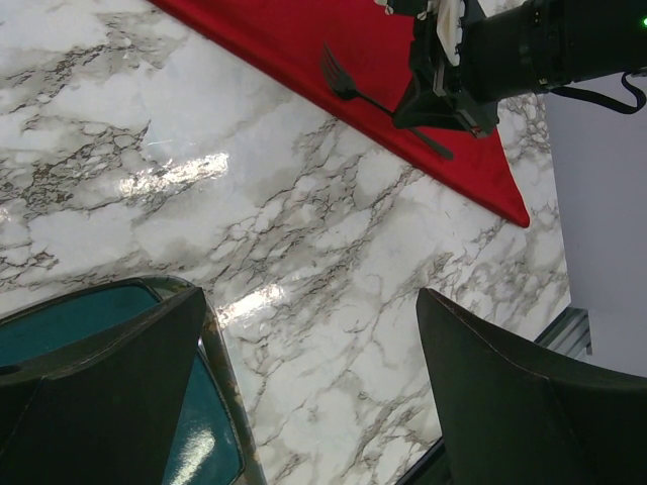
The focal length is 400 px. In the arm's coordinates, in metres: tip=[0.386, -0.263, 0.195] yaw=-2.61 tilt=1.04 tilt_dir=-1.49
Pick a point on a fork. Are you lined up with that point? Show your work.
Fork: pixel (340, 81)
Going straight down, the gripper lands at: (173, 276)
Gap right in the picture: about 0.136 m
Gap up in the picture: about 0.170 m
Picture right, in the arm's axes = (cos(yaw), sin(yaw)) = (cos(-2.61), sin(-2.61)) = (-0.862, -0.507)
Picture up, in the arm's axes = (-sin(yaw), cos(yaw)) = (0.507, -0.862)
Move = gap right * picture right + gap up * picture up = 0.136 * (-0.862, -0.507) + 0.170 * (0.507, -0.862) = (-0.031, -0.215) m
Goal = tip + move = (0.386, -0.263) + (-0.031, -0.215) = (0.355, -0.478) m
Length of the move = sqrt((-0.031)^2 + (-0.215)^2) = 0.217 m
Lined up (within 0.02 m)? 0.217 >= 0.02, so no
